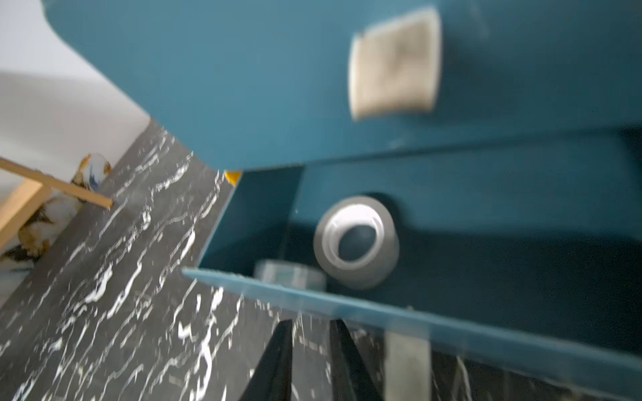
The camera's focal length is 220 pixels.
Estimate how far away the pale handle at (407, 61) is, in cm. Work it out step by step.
True span: about 1.5 cm
Edges: (348, 69), (441, 57)
Span in the image = sqrt((441 - 348)^2 + (69 - 57)^2) = 94 px
Distance from the camera = focal length * true span / span in the image = 220 * 1.5 / 94 = 3.5 cm
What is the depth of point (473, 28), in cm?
4.1
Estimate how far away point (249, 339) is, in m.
0.15
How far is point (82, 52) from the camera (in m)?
0.07
